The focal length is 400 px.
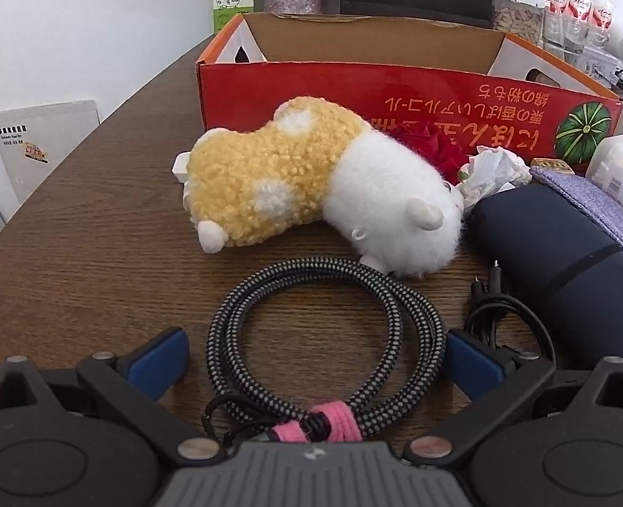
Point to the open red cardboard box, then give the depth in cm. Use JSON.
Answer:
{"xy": [405, 102], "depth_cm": 23.7}

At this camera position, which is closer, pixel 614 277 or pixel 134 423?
pixel 134 423

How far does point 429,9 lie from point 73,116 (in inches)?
33.64

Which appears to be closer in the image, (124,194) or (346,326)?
(346,326)

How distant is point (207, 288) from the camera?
18.4 cm

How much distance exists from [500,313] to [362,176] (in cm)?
8.7

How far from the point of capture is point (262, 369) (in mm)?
153

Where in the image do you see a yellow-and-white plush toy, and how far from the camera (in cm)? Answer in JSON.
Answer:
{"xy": [320, 182], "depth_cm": 18.6}

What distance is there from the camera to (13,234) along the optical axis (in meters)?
0.210

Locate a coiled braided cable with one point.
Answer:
(320, 268)

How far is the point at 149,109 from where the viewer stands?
35.1 centimetres

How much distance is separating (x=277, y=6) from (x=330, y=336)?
2.001 ft

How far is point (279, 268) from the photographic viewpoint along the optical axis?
0.584 feet

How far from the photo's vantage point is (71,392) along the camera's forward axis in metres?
0.082

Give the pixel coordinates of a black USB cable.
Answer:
(506, 315)

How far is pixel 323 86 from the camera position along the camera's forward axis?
22.8cm

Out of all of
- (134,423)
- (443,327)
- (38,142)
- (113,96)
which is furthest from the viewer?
(38,142)

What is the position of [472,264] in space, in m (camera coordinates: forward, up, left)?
(0.197, -0.007, -0.084)

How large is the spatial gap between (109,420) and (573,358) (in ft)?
0.582

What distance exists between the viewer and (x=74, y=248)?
0.203 m

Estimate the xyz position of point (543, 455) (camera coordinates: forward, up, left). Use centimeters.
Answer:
(5.3, -3.5, -3.9)

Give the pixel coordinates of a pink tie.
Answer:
[335, 422]
